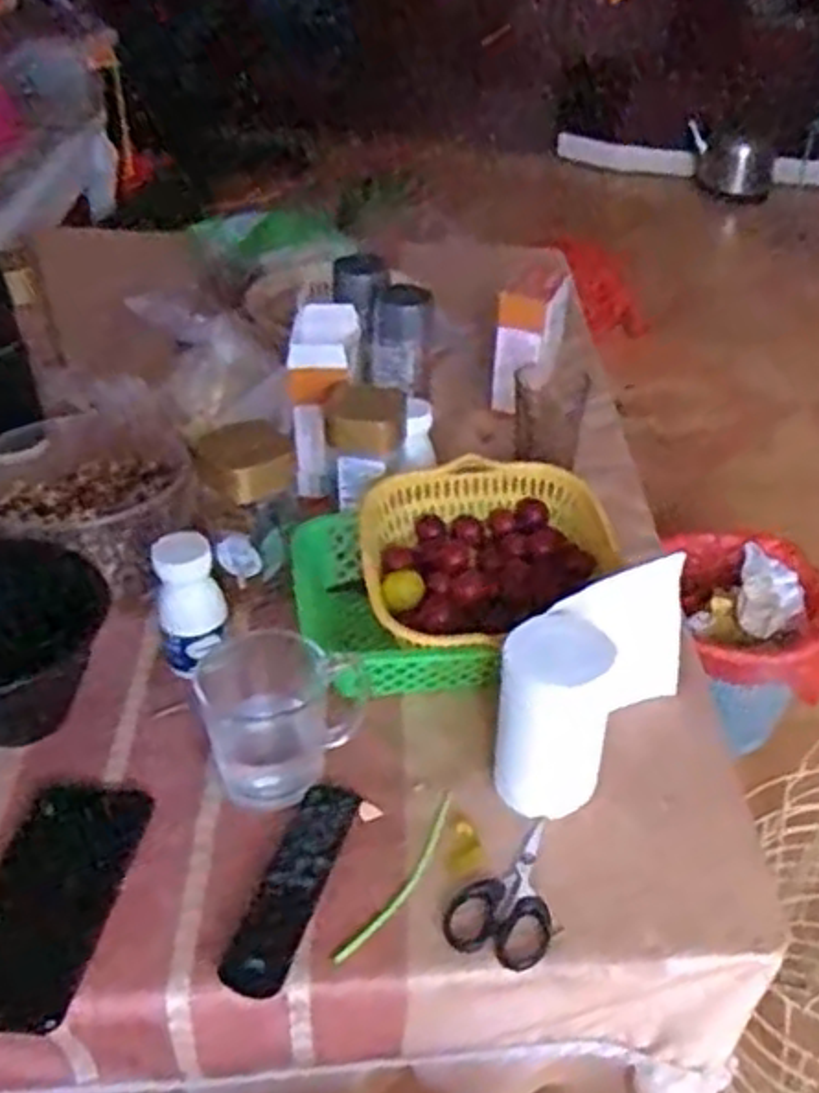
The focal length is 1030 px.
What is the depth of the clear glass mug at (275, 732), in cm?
69.8
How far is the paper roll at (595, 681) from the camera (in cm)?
73.3
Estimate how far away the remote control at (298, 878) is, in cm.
63.6
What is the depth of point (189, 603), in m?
0.725
